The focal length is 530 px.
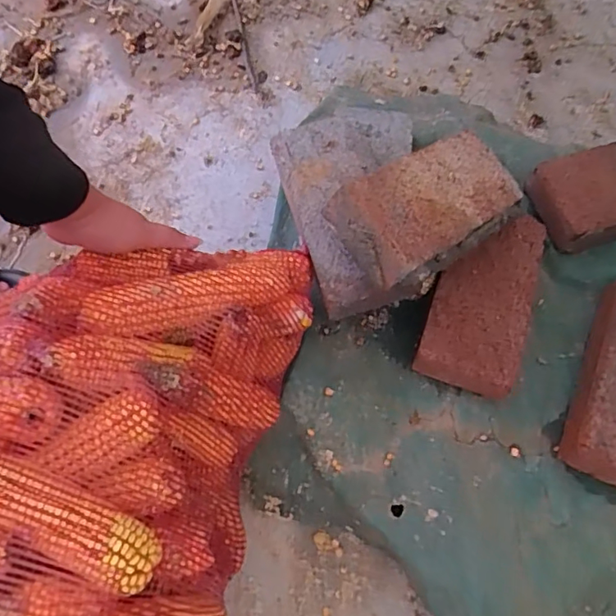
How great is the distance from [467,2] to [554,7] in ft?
0.513

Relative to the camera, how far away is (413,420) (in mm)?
629

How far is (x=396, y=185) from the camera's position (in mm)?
539

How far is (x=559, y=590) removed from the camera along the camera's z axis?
22.12 inches

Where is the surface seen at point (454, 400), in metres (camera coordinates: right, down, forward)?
(0.176, 0.112, 0.633)

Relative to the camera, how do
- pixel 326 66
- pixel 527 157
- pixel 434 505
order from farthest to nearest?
pixel 326 66
pixel 527 157
pixel 434 505

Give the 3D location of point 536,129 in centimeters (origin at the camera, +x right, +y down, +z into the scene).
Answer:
(37.3, -29.3, 85.2)

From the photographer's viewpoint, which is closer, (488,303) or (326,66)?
(488,303)

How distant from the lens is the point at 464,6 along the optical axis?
0.947 m

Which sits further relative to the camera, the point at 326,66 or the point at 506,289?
the point at 326,66

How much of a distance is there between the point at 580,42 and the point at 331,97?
1.506 feet

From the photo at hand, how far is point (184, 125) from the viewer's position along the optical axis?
2.892 ft

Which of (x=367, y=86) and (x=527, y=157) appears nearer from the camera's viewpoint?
(x=527, y=157)

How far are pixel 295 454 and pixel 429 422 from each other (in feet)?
0.544

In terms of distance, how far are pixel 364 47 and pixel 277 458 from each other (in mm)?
708

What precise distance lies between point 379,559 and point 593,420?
1.005ft

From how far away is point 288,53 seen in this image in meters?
0.922

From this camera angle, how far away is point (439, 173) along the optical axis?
0.576 m

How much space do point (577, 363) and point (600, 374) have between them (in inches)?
2.18

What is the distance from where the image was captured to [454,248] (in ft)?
1.780

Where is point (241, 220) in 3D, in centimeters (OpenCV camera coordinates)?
(-10.2, -13.6, 82.0)

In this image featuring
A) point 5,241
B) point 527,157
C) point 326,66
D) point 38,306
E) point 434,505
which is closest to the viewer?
point 38,306

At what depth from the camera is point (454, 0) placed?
95.1 centimetres
